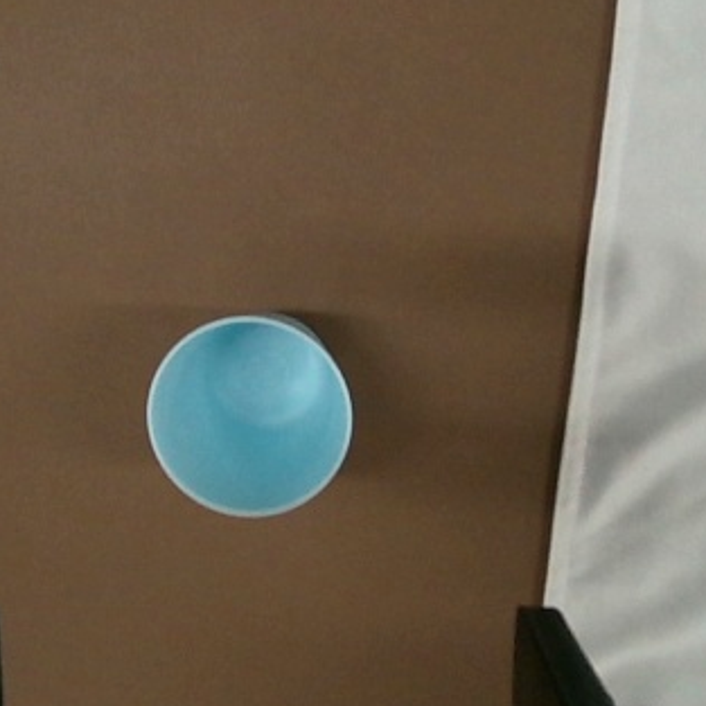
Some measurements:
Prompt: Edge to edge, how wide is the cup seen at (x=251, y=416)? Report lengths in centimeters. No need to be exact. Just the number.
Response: 8

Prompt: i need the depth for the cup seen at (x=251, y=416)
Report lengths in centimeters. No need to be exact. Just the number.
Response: 40

